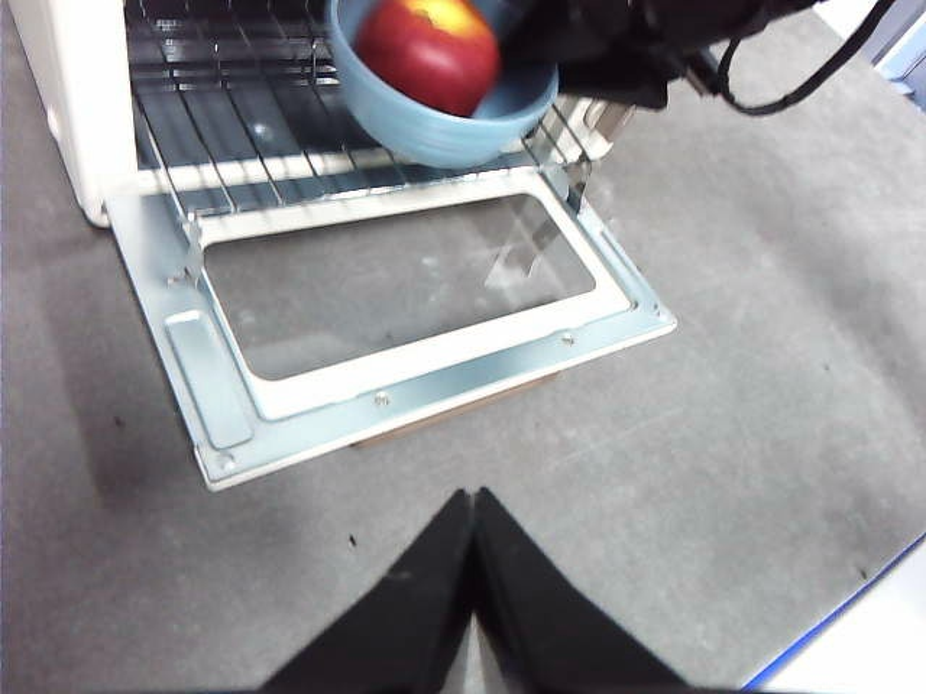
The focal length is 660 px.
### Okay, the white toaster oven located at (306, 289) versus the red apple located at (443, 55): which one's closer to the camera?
the red apple

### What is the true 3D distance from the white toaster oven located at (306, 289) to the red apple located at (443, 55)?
6.1 inches

